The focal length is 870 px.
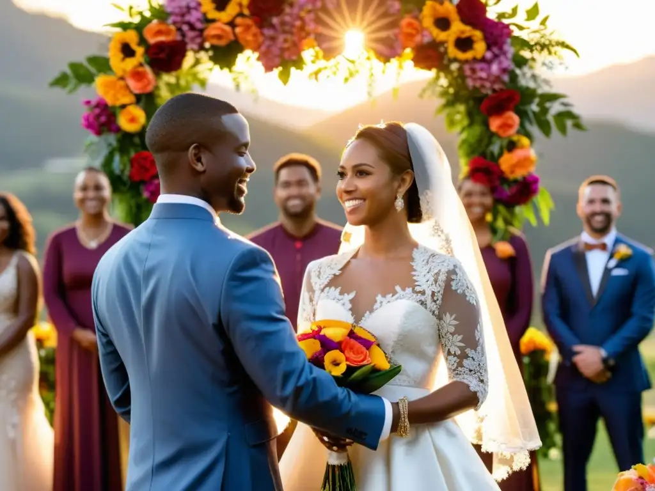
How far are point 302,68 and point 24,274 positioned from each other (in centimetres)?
249

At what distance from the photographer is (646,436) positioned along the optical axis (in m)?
10.2

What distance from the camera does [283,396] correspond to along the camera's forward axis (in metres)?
2.51

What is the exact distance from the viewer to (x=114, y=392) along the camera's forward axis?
3021 mm

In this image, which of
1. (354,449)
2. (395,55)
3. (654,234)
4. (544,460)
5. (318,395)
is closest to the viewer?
(318,395)

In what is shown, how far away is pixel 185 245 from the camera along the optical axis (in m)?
2.55

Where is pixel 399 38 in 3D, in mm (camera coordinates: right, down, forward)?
(497, -1430, 6004)

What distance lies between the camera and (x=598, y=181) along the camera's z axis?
21.1ft

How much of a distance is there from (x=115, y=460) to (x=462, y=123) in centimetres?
354

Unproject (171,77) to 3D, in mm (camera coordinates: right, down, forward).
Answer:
(-1136, -1224, 6309)

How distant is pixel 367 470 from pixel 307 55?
368 cm

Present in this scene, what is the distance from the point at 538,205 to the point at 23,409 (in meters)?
4.03

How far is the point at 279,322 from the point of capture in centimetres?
252

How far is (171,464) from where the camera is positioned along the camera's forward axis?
2.58 meters

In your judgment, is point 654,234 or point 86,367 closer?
point 86,367

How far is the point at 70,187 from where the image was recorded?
20.6 metres

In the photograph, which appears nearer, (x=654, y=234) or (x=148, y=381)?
(x=148, y=381)

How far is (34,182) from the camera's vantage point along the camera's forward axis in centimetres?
1981

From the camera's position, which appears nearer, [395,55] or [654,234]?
[395,55]

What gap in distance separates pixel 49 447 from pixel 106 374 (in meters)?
3.88

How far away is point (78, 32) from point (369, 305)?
19400 millimetres

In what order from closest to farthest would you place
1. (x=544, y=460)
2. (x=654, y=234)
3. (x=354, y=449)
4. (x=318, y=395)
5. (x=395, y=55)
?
(x=318, y=395)
(x=354, y=449)
(x=395, y=55)
(x=544, y=460)
(x=654, y=234)

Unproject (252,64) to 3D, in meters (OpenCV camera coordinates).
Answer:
(-0.54, -1.29, 6.22)
